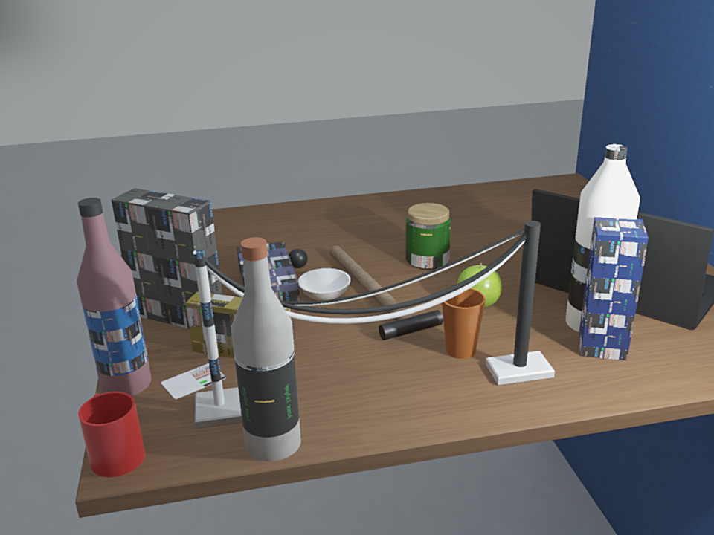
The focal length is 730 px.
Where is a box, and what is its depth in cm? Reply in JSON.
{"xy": [165, 250], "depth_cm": 121.1}
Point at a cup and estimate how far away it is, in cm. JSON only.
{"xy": [462, 322], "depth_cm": 112.8}
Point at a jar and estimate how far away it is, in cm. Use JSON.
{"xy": [428, 235], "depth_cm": 141.0}
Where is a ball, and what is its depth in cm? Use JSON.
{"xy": [298, 258], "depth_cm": 144.4}
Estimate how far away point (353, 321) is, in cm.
103.2
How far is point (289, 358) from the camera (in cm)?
91.7
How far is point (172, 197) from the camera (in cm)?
121.8
